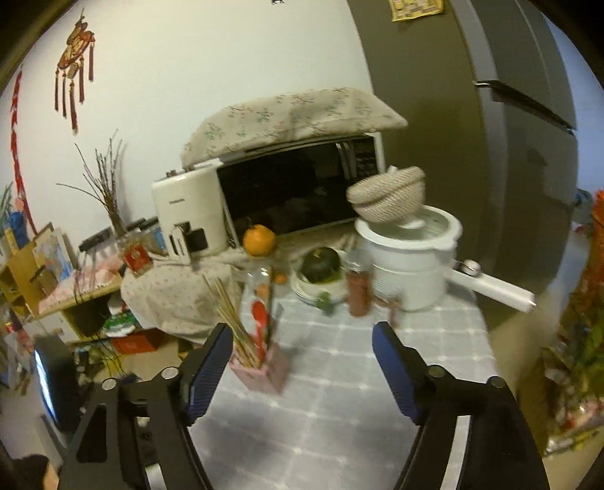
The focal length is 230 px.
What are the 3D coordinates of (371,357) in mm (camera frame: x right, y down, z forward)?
(128, 175, 403)

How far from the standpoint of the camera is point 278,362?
0.372 m

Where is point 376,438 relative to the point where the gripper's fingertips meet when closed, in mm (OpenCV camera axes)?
(109, 226, 137)

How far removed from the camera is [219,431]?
1.020 feet

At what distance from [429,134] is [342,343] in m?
0.640

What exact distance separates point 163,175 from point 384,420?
1.042 metres

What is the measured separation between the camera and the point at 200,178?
60.6cm

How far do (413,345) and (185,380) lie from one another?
43.2cm

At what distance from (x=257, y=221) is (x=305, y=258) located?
173mm

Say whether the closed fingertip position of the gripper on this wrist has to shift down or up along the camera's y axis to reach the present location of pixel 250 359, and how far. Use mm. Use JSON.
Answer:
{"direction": "down", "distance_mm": 127}

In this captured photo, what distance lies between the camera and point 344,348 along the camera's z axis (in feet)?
1.429

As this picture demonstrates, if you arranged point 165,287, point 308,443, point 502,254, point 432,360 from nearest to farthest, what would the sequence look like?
point 308,443
point 432,360
point 502,254
point 165,287

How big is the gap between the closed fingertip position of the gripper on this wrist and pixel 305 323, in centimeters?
39.8

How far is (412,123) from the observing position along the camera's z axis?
1.978 feet

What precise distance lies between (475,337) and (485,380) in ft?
0.343

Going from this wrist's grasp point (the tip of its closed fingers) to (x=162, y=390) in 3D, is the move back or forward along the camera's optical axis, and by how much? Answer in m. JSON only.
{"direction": "back", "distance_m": 0.066}

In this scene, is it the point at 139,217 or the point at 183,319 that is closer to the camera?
the point at 183,319

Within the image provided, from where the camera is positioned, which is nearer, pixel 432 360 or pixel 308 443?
pixel 308 443

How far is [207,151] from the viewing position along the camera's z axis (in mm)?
466

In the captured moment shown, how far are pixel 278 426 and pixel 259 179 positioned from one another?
1.811 feet

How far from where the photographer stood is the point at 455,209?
550mm

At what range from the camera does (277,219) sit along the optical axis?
627 mm

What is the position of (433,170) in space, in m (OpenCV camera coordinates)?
(0.401, -0.293, 0.596)

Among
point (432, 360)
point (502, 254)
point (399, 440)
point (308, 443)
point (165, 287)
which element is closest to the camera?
point (399, 440)

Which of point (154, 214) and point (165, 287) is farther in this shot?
point (154, 214)

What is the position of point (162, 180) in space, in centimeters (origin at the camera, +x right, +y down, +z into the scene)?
(-42.7, -25.5, 57.6)

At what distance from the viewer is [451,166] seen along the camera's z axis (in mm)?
509
